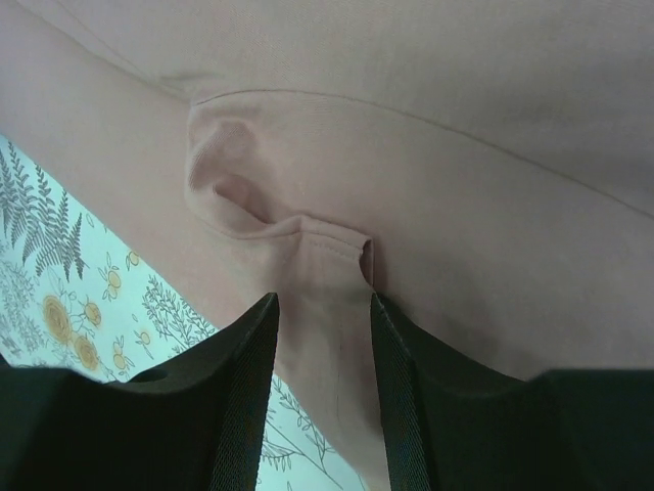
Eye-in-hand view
If I'm looking through this camera, how far away is the spot at pixel 280,110? Tell me briefly.
Answer:
Close to 15.5 centimetres.
From this vantage point, how far off is the spot at pixel 166,306? Answer in a sentence.
Answer:
The depth is 23.4 centimetres.
Give the depth of the spot at pixel 362,184 relative to the camera. Answer in a sentence.
Answer:
The depth is 14.4 centimetres.
How far does the spot at pixel 97,335 lie from the point of view of this shot? Answer in a sentence.
Answer:
I'd say 28.4 centimetres.
What's the depth to the spot at pixel 582,113? Tell me briefly.
Answer:
Estimated at 10.6 centimetres.
